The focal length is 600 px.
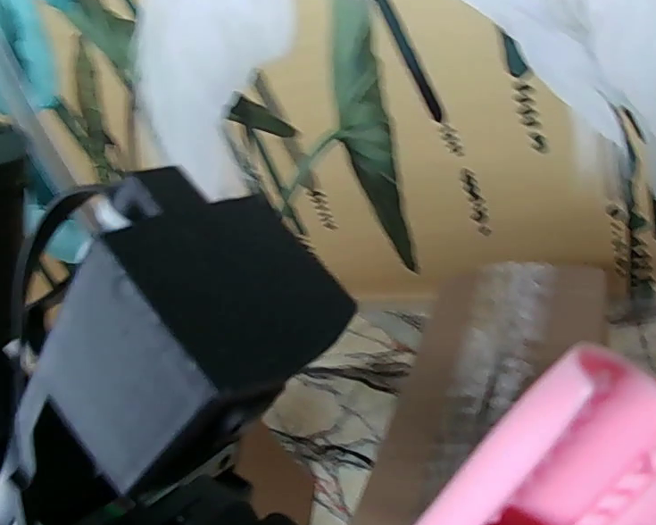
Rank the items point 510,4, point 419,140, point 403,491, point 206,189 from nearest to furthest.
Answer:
point 403,491
point 510,4
point 419,140
point 206,189

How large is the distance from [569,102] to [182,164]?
49.4 cm

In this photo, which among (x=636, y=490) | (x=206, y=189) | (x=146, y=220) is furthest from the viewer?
(x=206, y=189)

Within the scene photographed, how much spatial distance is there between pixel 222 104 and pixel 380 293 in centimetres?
31.0

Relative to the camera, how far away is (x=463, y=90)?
1.770 feet

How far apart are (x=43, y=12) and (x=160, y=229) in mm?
772

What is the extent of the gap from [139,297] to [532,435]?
2.17 inches

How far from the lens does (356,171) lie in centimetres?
65.8

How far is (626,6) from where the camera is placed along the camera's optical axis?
417 mm

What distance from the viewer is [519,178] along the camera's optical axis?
57.7 cm

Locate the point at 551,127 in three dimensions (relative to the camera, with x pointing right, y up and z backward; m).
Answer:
(0.208, 0.126, -0.525)

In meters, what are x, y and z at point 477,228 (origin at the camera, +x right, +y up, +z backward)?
(0.162, 0.037, -0.639)

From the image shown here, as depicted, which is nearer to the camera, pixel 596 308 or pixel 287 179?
pixel 596 308

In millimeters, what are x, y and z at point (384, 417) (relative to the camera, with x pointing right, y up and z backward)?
(57, -161, -609)

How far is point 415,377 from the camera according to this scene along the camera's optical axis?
0.405 metres

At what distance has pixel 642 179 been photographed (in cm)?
51.5

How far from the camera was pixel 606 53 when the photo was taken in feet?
1.484

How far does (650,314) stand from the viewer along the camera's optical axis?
558 mm

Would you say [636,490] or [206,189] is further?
[206,189]

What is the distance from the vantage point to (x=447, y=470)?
12.89 inches

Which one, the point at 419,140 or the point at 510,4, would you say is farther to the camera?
the point at 419,140

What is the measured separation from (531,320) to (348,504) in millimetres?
269
